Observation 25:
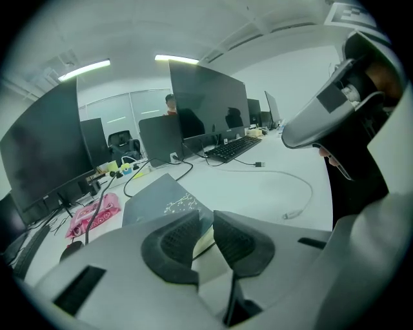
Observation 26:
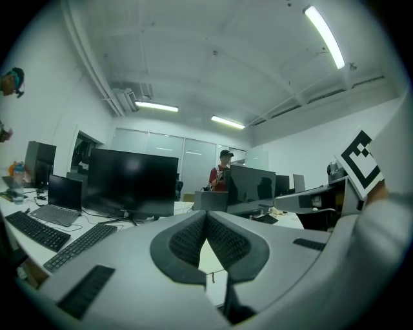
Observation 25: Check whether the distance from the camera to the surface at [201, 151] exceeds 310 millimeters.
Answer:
Yes.
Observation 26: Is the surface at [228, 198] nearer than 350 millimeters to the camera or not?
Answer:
No.
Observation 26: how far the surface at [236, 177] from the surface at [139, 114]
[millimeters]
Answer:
Approximately 3968 millimeters.
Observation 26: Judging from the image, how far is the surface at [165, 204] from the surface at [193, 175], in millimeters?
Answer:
Approximately 2833 millimeters.
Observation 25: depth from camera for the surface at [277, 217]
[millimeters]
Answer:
Around 119 millimeters.
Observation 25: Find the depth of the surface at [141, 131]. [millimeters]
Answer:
402 millimeters or so.
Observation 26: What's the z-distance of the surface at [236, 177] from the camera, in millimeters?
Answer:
About 702 millimeters.
